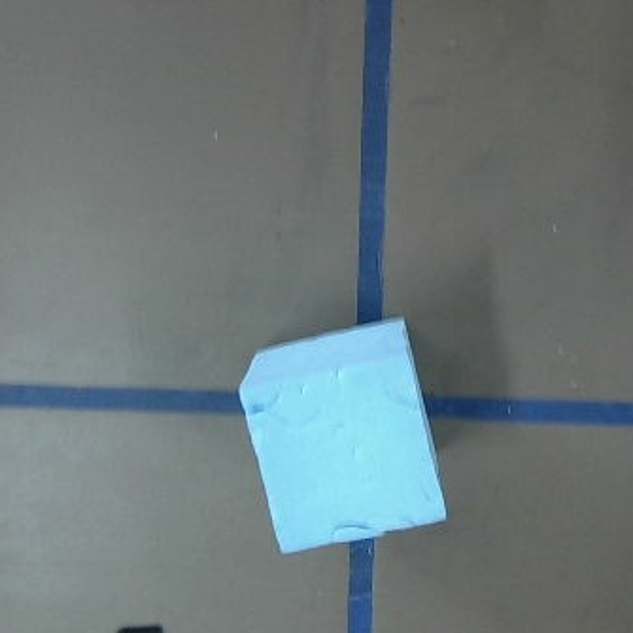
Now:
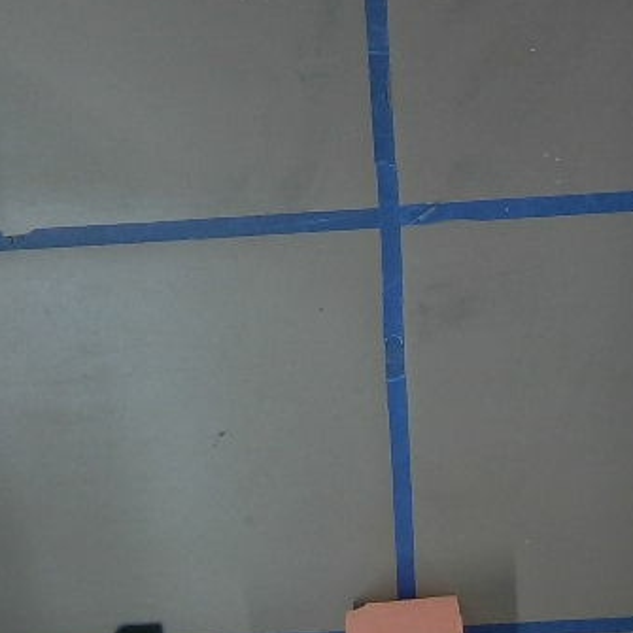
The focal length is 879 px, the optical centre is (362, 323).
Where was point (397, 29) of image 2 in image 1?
[396, 191]
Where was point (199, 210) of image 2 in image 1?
[140, 378]
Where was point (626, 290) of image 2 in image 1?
out of view
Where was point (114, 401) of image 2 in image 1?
[15, 592]
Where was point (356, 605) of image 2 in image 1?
out of view
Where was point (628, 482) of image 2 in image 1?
out of view
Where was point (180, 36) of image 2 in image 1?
[137, 176]
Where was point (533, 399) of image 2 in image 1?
out of view
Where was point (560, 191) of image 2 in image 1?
[574, 395]
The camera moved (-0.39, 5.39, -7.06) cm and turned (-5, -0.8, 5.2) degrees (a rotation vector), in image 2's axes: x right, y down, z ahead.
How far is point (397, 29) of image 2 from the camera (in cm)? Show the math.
In image 1: (396, 191)
Lens distortion: small
Without the rotation = (396, 191) rotated by (5, 0.8, -5.2) degrees = (393, 108)
Disparity in y = 108 − 29 = 79 px
Pixels from centre = 108 − 323 = -215 px
Depth = (focal length × move down − pixels from centre × move ahead) / disparity = (879 × 5.39 − (-215) × (-7.06)) / 79 = (4737.81 − 1517.9) / 79 = 3219.91 / 79 = 40.8 cm
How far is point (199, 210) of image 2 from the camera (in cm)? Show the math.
In image 1: (140, 378)
Lens distortion: small
Without the rotation = (140, 378) rotated by (5, 0.8, -5.2) degrees = (156, 320)
Disparity in y = 320 − 210 = 110 px
Pixels from centre = 320 − 323 = -3 px
Depth = (focal length × move down − pixels from centre × move ahead) / disparity = (879 × 5.39 − (-3) × (-7.06)) / 110 = (4737.81 − 21.18) / 110 = 4716.63 / 110 = 42.9 cm
